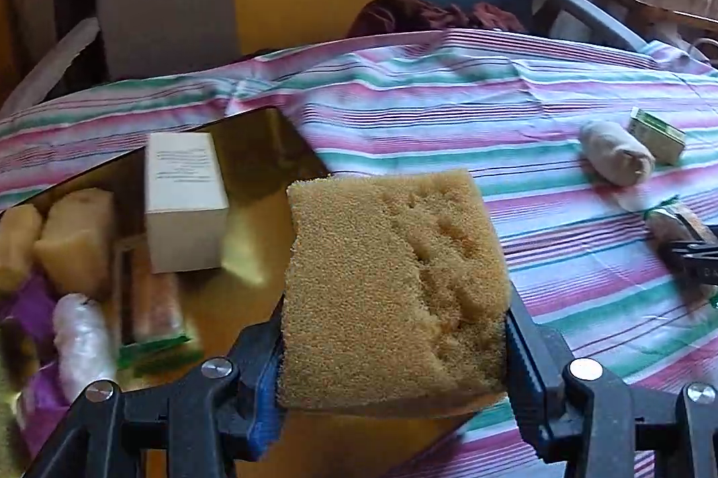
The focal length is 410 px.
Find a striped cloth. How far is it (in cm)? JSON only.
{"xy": [492, 105], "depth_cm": 44.4}
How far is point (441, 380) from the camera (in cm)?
8.7
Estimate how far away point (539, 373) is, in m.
0.075
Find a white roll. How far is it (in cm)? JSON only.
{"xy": [615, 154], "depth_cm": 33.6}
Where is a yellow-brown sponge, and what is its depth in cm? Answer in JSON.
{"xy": [395, 278], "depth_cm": 9.9}
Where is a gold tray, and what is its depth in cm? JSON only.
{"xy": [324, 456], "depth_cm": 18.1}
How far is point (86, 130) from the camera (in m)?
0.385
